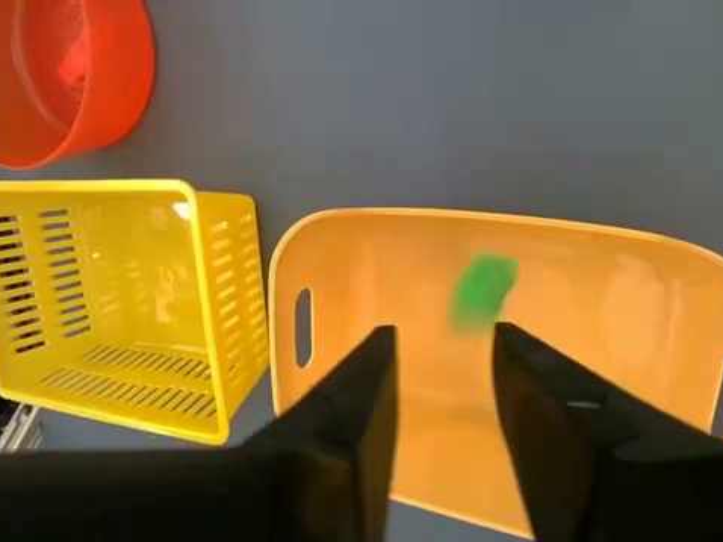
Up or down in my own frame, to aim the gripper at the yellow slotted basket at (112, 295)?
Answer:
Down.
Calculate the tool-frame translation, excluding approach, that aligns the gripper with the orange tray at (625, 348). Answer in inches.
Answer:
3.1 inches right, 1.6 inches down.
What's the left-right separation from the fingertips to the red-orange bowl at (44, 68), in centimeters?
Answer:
20.1 centimeters left.
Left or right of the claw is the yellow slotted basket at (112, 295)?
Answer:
Left.
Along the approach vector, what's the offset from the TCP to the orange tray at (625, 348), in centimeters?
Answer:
7.5 centimeters.
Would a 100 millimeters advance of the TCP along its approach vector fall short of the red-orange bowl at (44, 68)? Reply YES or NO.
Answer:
YES.
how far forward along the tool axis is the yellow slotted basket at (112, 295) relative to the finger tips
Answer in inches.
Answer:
6.6 inches.
